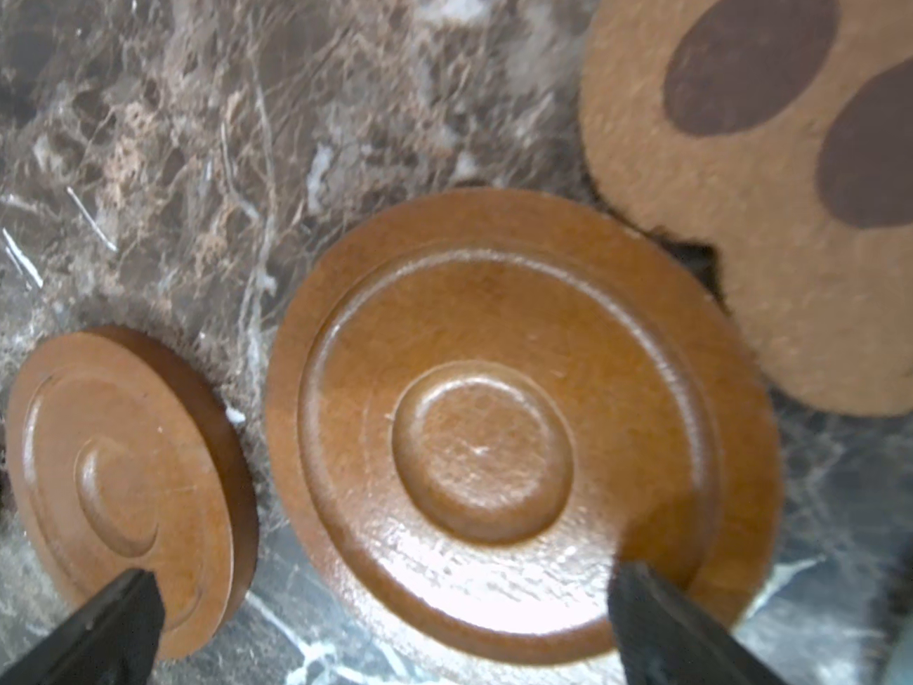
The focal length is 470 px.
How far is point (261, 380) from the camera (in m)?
0.137
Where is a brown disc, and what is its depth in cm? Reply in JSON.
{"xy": [520, 423], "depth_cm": 10.0}
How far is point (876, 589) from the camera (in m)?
0.085
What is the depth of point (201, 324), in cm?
14.3
